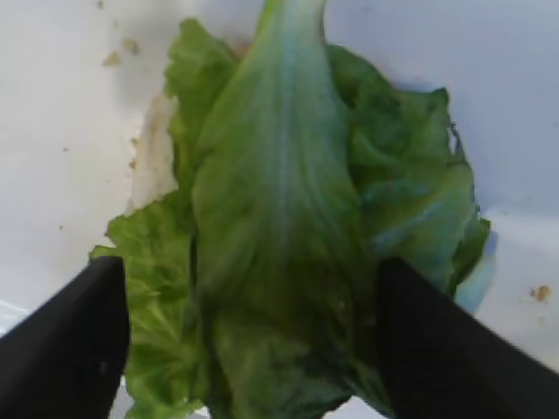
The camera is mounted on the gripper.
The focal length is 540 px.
Q1. Calculate the gripper-frame translation, excluding approach, that aligns the gripper with the lettuce near (319, 172).
A1. Right 1.4 centimetres, up 3.1 centimetres

